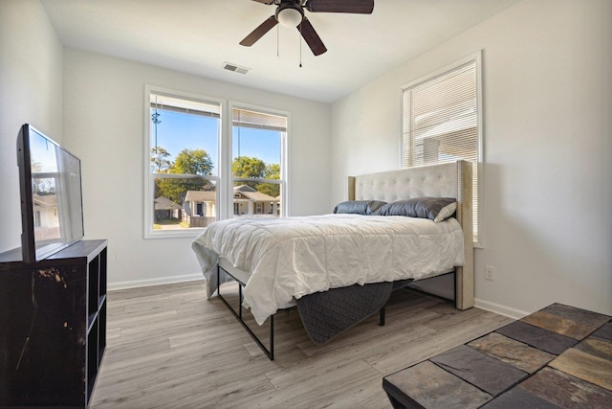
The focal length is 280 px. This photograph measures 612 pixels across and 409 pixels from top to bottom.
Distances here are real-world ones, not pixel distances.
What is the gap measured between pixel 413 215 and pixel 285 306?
5.27 ft

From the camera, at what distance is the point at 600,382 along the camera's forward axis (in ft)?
2.43

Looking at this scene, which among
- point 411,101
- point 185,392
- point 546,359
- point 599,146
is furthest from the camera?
point 411,101

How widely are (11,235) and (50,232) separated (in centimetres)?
84

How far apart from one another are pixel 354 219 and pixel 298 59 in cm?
212

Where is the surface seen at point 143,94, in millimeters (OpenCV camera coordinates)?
(-1980, -1343, 3406)

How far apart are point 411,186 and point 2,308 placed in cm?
323

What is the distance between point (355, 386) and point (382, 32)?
3023 millimetres

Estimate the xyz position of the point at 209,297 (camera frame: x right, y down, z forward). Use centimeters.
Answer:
(-100, 96, 289)

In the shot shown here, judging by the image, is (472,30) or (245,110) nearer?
(472,30)

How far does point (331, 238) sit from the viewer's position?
1.84 metres

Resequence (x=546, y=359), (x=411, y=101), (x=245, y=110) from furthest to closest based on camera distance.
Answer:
(x=245, y=110) → (x=411, y=101) → (x=546, y=359)

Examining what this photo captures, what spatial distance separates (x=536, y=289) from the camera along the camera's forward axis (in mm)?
2279

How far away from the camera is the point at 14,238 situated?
75.5 inches

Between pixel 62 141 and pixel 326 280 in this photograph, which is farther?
pixel 62 141

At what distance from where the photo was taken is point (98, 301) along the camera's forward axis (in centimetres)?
164

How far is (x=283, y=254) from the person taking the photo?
5.40ft

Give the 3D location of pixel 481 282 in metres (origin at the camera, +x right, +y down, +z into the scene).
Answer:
(1.67, 0.74, 2.65)

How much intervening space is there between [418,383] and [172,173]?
3616mm

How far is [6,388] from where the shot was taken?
1.16 metres

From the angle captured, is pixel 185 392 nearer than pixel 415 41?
Yes

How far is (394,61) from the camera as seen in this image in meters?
3.40

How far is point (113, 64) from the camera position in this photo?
10.6 feet
